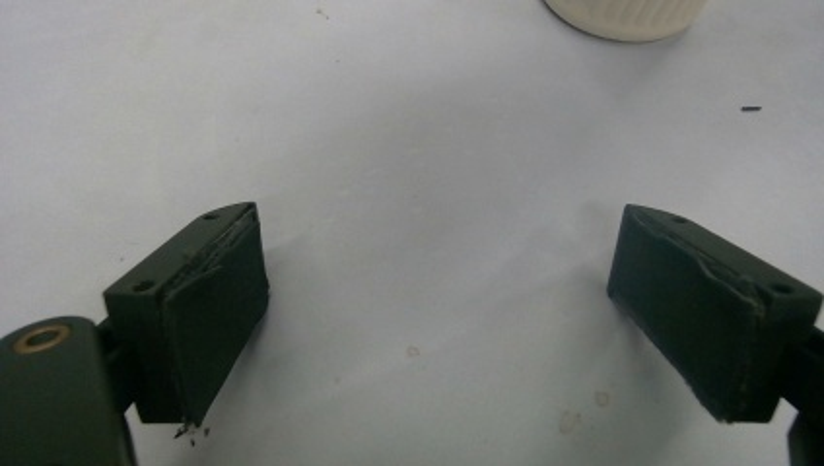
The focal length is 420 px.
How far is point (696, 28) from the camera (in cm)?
14.0
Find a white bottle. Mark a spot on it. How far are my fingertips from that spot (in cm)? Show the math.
Where the fingertips would meet: pixel (449, 240), depth ≈ 11.2 cm
White bottle: pixel (622, 20), depth ≈ 13.5 cm
Ahead = object depth - fingertip depth = 13.5 - 11.2 = 2.3 cm
Right of the fingertips ≈ 5.8 cm
Down from the fingertips ≈ -7.1 cm
Total distance = √(ahead² + right² + down²) = √(2.3² + 5.8² + (-7.1)²) = 9.5 cm
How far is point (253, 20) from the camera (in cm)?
13.8
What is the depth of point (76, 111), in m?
0.12
